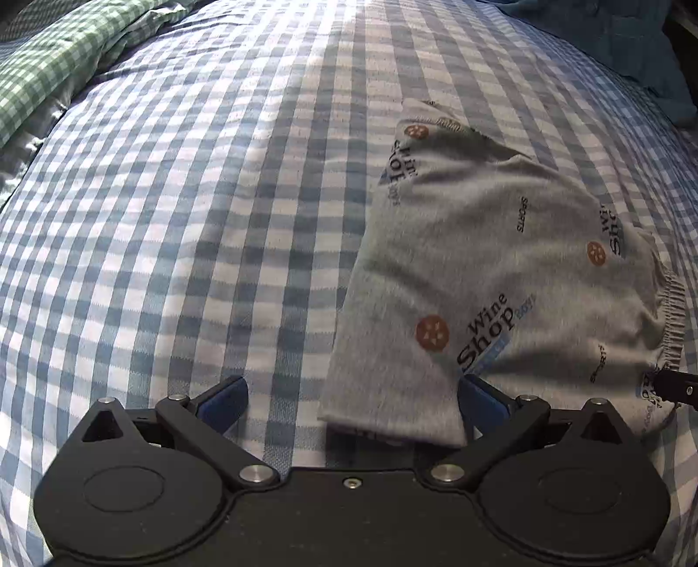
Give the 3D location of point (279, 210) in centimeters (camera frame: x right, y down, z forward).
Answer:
(-4.6, -5.8, 19.7)

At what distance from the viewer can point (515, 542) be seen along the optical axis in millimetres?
38

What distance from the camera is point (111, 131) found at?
0.222m

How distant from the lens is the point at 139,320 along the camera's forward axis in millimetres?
162

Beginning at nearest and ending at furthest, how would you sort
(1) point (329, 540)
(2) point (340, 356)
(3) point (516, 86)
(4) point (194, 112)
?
1. (1) point (329, 540)
2. (2) point (340, 356)
3. (4) point (194, 112)
4. (3) point (516, 86)

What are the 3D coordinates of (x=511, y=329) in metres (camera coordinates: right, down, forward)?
(0.082, 0.014, 0.155)

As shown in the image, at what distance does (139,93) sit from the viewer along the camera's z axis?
24.6 centimetres

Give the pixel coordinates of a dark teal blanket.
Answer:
(632, 39)

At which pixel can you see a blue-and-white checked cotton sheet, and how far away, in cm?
(244, 183), 20.3 cm

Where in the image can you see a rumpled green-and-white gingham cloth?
[52,57]

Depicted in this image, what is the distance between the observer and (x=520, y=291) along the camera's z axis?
6.30 inches

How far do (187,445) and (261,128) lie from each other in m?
0.234

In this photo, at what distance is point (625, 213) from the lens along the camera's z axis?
0.228 m

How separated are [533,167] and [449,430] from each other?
177 mm

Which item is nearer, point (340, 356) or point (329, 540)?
point (329, 540)

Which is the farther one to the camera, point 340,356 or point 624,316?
point 624,316

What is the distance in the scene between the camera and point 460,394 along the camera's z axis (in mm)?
139

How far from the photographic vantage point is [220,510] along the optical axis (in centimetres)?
4.7

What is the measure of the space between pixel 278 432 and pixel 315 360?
0.041 m

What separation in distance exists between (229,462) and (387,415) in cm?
8.5
